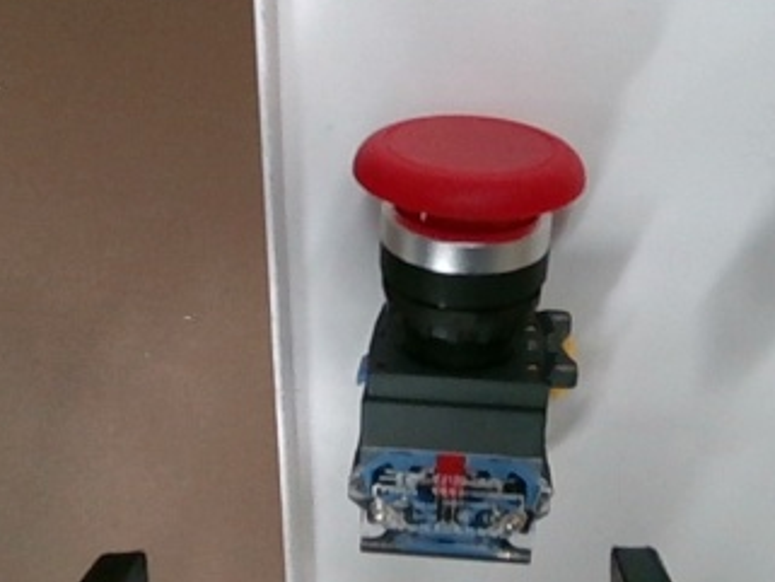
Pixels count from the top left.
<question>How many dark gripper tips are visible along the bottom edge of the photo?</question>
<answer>Two tips</answer>
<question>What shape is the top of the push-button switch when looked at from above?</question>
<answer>It is round, like a wide mushroom cap.</answer>
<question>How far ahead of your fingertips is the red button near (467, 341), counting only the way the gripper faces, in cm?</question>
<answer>about 0.9 cm</answer>
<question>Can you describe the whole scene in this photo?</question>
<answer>A push-button switch with a red mushroom-style top, a silver collar and a dark body lies on a plain white surface. Its lower end has a clear and blue section with metal parts visible inside. A brown surface fills the left side, and two dark gripper tips poke in at the bottom edge.</answer>
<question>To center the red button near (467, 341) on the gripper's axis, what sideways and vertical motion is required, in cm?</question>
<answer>1.6 cm to the right and 4.0 cm up</answer>
